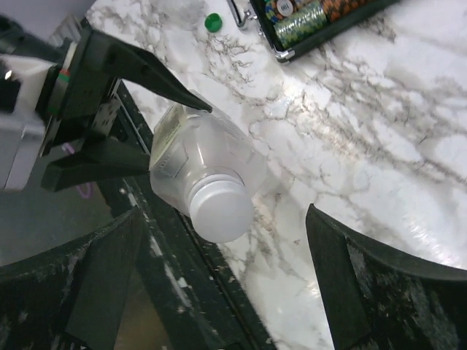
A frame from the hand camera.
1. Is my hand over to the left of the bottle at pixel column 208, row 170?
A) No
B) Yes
A) No
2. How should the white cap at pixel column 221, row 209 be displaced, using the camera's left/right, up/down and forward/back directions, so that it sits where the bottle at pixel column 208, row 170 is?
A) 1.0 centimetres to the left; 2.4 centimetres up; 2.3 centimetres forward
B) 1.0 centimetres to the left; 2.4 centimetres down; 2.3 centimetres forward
A) 1.0 centimetres to the left; 2.4 centimetres up; 2.3 centimetres forward
